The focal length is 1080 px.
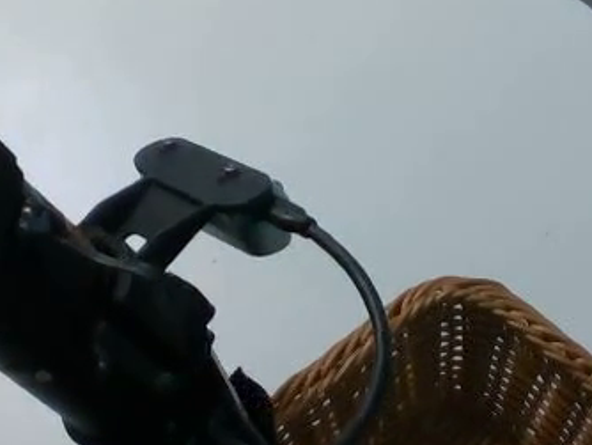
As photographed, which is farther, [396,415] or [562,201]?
[562,201]

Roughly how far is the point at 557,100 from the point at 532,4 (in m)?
0.089

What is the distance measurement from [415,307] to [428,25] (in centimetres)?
28.2

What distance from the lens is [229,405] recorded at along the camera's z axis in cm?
41.0

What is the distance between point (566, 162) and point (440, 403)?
0.630ft

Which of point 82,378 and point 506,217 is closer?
point 82,378

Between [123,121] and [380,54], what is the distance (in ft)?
0.557

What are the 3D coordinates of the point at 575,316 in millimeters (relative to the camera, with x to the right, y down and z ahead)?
(149, 50, 573)

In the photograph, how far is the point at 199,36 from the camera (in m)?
0.718

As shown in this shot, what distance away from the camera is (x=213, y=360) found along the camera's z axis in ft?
1.335

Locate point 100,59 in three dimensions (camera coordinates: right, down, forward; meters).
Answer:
(-0.125, -0.104, 0.706)

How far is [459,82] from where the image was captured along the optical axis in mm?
687

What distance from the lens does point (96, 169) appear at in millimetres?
646

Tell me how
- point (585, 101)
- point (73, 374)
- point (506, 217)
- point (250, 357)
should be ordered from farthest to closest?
point (585, 101), point (506, 217), point (250, 357), point (73, 374)

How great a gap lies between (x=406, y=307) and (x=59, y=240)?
0.639 ft

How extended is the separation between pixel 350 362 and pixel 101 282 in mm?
150

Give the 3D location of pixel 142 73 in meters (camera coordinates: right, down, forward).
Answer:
(-0.097, -0.094, 0.697)

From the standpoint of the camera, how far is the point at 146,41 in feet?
2.347

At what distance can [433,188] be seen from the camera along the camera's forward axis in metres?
0.632

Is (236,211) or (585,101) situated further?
(585,101)

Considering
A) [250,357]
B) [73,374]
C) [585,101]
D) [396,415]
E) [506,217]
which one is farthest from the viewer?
[585,101]

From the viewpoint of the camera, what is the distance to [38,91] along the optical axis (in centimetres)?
68.8

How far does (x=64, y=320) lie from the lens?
36.3 centimetres
